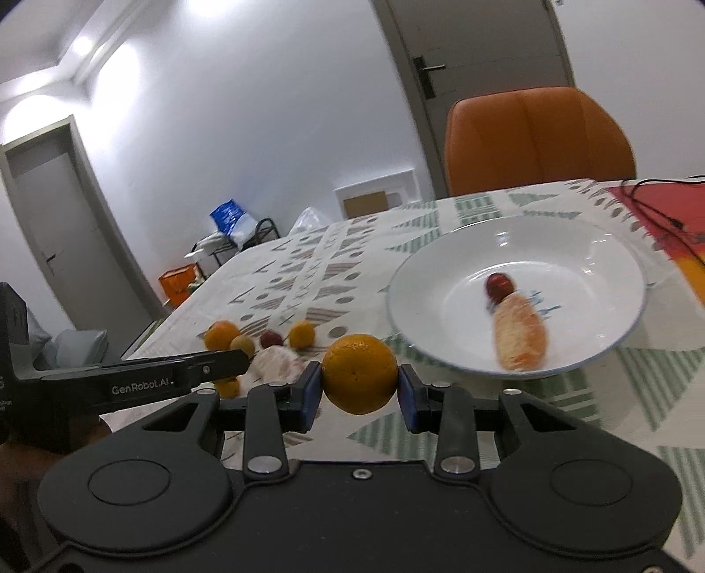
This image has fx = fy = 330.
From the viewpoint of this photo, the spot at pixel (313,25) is 129 centimeters away.
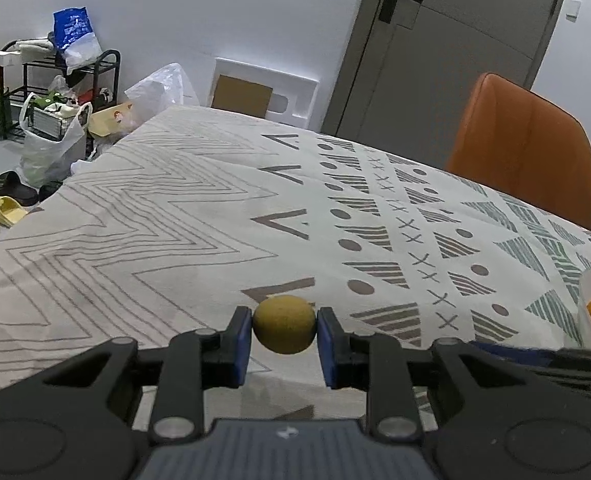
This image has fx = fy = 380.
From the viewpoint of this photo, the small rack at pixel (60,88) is 138 centimeters away.
